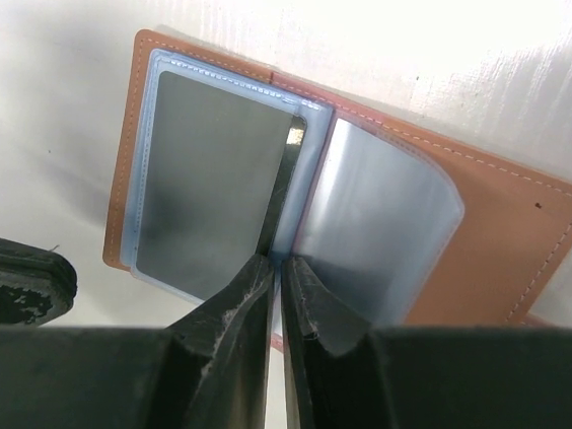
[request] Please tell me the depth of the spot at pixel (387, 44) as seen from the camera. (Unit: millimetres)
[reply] Roughly 120 mm.
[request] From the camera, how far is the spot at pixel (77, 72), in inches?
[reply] About 7.0 in from the camera.
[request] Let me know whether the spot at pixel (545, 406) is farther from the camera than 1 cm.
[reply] Yes
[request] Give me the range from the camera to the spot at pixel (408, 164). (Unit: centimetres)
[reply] Looks like 12.1 cm.
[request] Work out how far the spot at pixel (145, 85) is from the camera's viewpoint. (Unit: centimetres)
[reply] Somewhere near 15.2 cm.
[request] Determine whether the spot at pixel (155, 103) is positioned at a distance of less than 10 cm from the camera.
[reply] No
